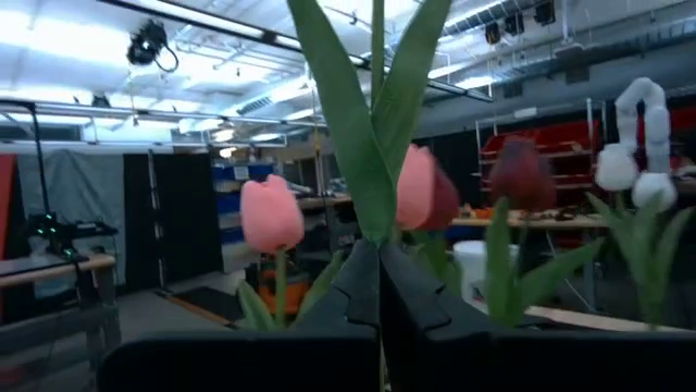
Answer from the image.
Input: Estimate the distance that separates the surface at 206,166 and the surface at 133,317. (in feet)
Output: 6.7 feet
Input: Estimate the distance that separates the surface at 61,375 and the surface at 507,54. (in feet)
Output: 17.7 feet
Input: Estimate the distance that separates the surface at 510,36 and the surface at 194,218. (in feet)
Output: 14.5 feet
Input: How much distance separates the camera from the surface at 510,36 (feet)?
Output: 13.5 feet
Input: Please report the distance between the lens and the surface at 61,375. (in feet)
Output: 7.4 feet
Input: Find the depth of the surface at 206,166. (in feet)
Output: 15.0 feet
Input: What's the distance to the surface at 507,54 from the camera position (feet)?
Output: 14.7 feet
